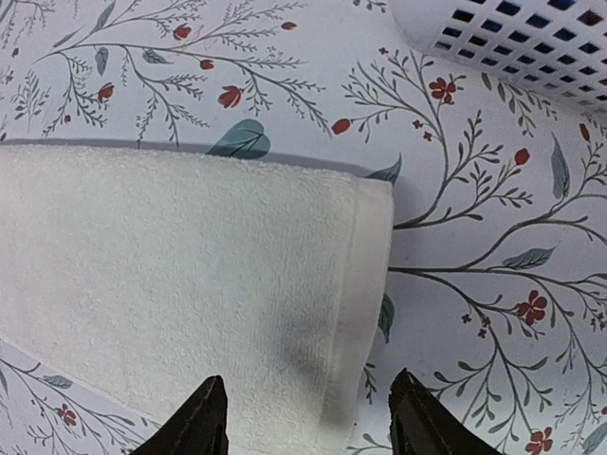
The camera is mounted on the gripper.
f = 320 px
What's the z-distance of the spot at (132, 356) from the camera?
Roughly 129 millimeters.
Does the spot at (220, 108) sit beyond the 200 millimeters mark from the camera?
No.
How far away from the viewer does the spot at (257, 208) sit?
That's 127 millimeters.
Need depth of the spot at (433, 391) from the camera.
Estimated at 117 millimeters.
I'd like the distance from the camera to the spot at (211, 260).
The depth is 128 millimeters.
